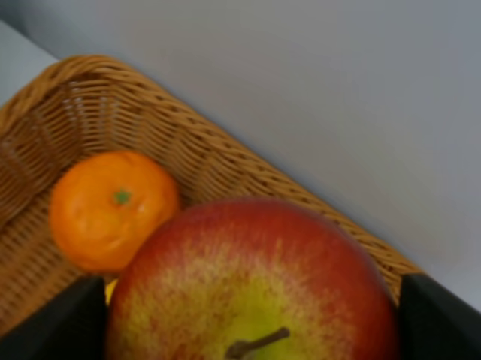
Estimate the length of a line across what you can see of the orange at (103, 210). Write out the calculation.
Real span ≈ 7.2 cm
Opposite edges: (62, 253), (152, 161)
Span in the image = √((152 - 62)² + (253 - 161)²) = 129 px
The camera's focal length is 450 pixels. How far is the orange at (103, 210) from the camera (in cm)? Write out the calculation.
Depth = focal length × real span / span in the image = 450 × 7.2 / 129 = 25.1 cm
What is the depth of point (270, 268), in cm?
10.1
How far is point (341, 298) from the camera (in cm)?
10.0
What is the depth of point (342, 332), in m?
0.097
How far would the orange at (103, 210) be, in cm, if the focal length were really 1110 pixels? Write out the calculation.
Depth = focal length × real span / span in the image = 1110 × 7.2 / 129 = 62.0 cm
